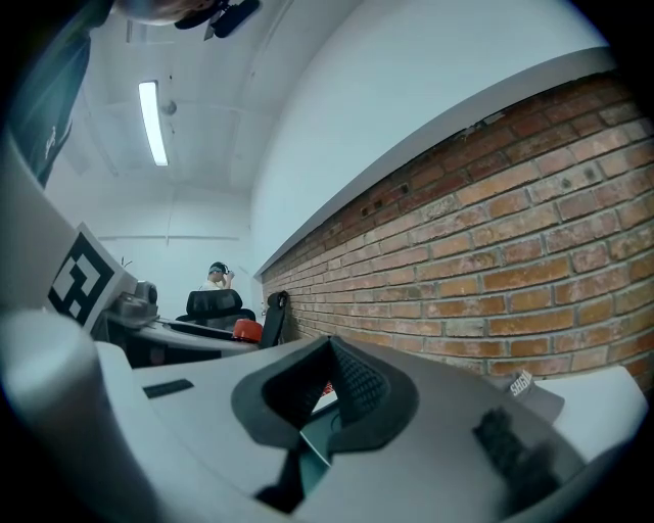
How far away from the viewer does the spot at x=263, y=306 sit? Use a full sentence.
The range from the camera to the spot at x=263, y=306 is 234.5 cm.
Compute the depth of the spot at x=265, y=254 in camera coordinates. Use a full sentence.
The depth of the spot at x=265, y=254 is 154.8 cm.
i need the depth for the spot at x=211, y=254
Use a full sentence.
The estimated depth of the spot at x=211, y=254 from the camera is 220.0 cm.
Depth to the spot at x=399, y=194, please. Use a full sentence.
The spot at x=399, y=194 has a depth from the camera of 49.5 cm.
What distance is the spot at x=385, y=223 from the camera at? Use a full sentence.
The spot at x=385, y=223 appears at a camera distance of 54.8 cm.
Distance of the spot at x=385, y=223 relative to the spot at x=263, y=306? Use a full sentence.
The distance from the spot at x=263, y=306 to the spot at x=385, y=223 is 238.3 cm.
